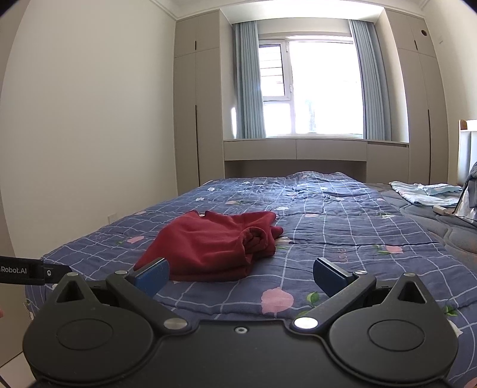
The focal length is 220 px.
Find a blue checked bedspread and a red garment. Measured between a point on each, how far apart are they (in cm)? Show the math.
Blue checked bedspread: pixel (331, 217), depth ≈ 60.5 cm
Red garment: pixel (214, 247), depth ≈ 38.1 cm
Offset in the image plane ≈ 30.9 cm
Depth offset = 60.5 - 38.1 = 22.4 cm
Total distance = sqrt(offset in the image plane^2 + depth offset^2) = sqrt(30.9^2 + 22.4^2) = 38.2 cm
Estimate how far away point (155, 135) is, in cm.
193.3
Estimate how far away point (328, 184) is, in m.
1.18
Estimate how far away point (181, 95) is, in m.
2.13
